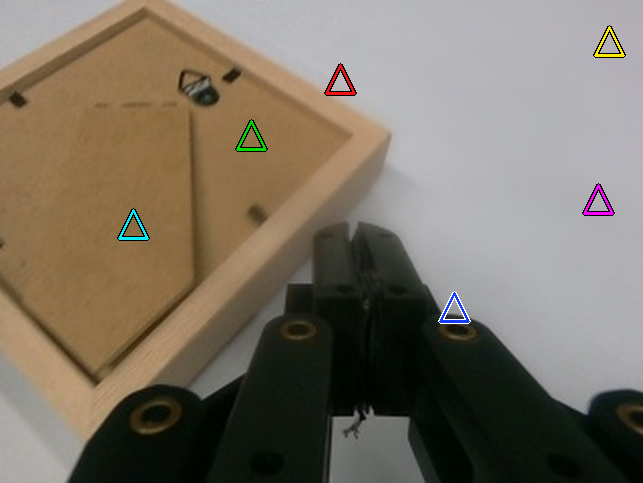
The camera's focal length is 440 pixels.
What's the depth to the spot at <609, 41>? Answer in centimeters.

Around 22.4 cm.

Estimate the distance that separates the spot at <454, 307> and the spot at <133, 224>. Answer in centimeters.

The distance is about 10.4 cm.

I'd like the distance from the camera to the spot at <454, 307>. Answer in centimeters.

It's 14.7 cm away.

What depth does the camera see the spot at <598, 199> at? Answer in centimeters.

Depth: 17.3 cm.

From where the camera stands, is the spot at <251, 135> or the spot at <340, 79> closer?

It's the spot at <251, 135>.

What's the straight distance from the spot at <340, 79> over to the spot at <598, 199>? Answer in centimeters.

My estimate is 11.7 cm.

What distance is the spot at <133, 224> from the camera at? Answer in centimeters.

I'd estimate 12.2 cm.

